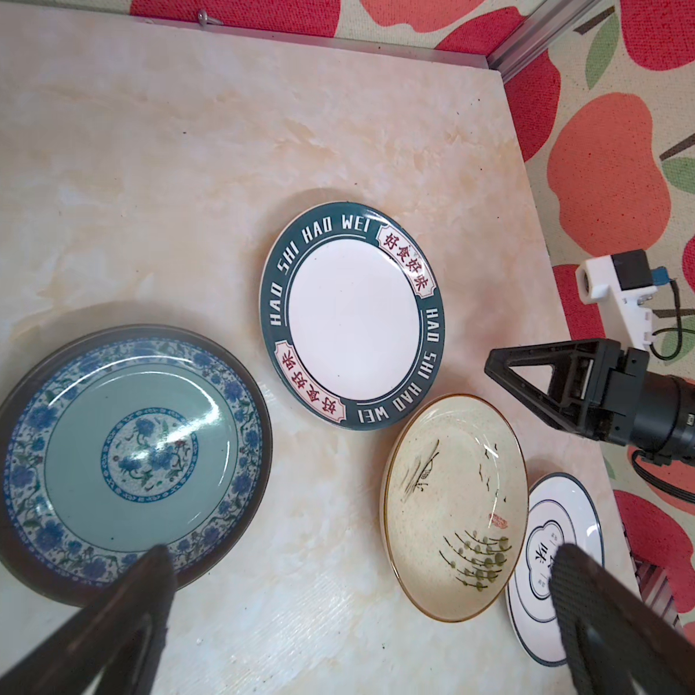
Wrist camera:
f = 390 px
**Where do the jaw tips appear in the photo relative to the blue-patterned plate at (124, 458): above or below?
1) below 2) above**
1

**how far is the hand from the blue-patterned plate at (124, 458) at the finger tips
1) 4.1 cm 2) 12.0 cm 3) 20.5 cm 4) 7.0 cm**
3

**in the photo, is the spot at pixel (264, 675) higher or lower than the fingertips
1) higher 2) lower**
2

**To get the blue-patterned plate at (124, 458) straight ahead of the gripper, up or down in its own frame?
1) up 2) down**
2

